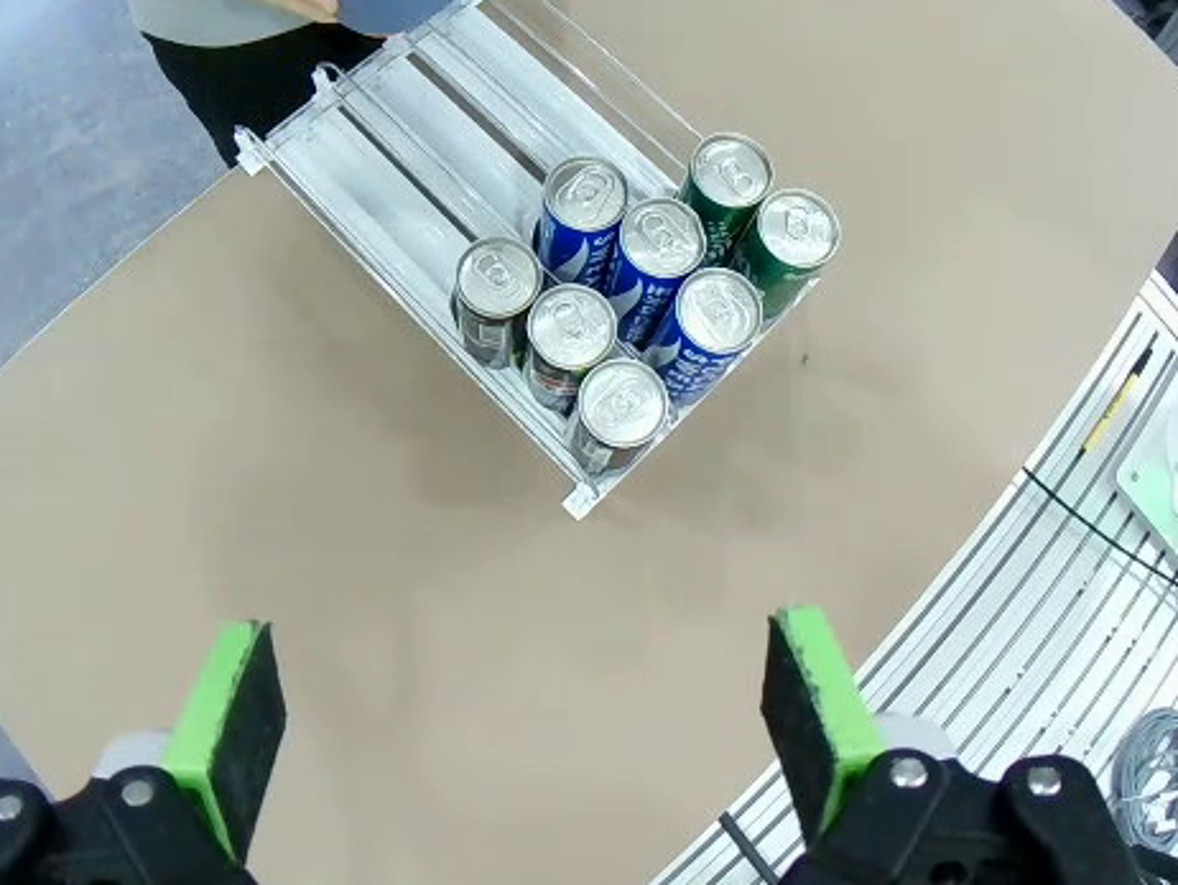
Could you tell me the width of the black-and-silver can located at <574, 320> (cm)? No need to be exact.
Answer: Something like 5 centimetres.
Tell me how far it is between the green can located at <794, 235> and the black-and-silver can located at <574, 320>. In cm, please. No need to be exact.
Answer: Around 14 centimetres, point to point.
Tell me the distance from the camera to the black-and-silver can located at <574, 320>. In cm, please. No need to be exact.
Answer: Somewhere near 53 centimetres.
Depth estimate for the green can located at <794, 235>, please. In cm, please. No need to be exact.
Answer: Close to 53 centimetres.
